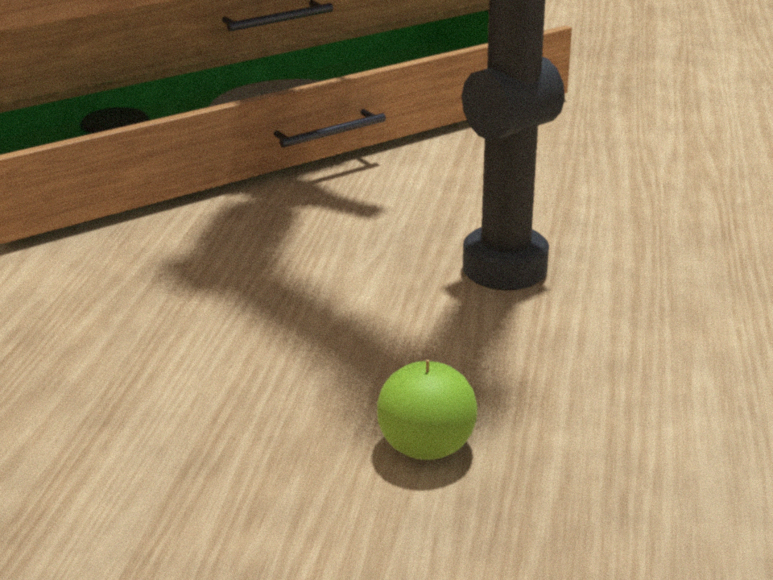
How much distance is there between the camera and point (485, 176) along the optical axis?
1114mm

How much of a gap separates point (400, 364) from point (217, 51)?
1.804ft

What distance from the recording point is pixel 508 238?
112.6 centimetres

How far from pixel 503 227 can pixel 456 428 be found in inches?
12.03

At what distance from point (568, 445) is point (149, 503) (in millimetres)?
331

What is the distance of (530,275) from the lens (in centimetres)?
113.2

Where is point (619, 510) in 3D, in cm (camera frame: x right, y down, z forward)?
(17.3, 16.3, 85.2)

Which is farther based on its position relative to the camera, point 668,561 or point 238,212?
point 238,212

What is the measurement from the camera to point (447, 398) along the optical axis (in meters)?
0.869

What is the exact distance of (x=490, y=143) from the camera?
1089 millimetres

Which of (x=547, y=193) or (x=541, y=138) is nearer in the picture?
(x=547, y=193)

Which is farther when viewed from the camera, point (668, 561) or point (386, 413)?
point (386, 413)

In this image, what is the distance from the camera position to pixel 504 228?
3.678 ft

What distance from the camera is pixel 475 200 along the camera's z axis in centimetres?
132.1

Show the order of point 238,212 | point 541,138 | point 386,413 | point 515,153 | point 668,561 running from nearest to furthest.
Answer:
point 668,561 → point 386,413 → point 515,153 → point 238,212 → point 541,138

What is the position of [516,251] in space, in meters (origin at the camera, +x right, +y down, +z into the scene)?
(0.128, -0.038, 1.135)

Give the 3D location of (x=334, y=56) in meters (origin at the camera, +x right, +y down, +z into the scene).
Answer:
(-0.076, -0.343, 1.693)

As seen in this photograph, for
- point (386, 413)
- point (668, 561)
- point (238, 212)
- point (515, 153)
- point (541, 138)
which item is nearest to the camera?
point (668, 561)

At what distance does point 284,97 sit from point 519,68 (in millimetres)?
376

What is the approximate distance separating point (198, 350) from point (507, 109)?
356mm

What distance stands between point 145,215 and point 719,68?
2.982ft

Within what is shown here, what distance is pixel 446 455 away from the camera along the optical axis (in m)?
0.888

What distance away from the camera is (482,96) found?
106.0cm
